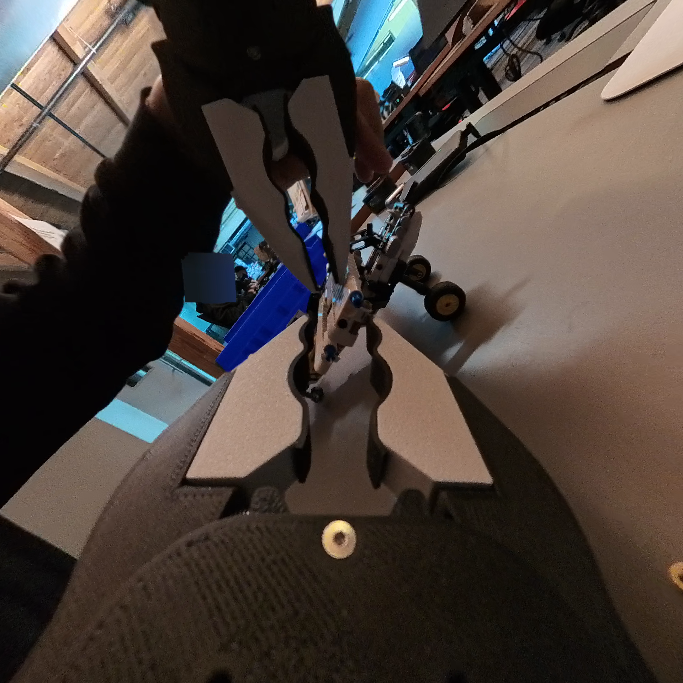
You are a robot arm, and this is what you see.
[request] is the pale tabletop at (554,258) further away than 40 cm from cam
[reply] no
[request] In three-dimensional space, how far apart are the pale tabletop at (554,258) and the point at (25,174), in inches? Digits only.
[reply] 183.0
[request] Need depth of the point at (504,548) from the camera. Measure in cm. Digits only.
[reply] 4.9
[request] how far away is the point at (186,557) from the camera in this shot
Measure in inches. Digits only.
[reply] 1.9
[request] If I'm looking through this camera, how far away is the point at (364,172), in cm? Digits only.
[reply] 19.9
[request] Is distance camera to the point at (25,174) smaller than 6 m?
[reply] yes
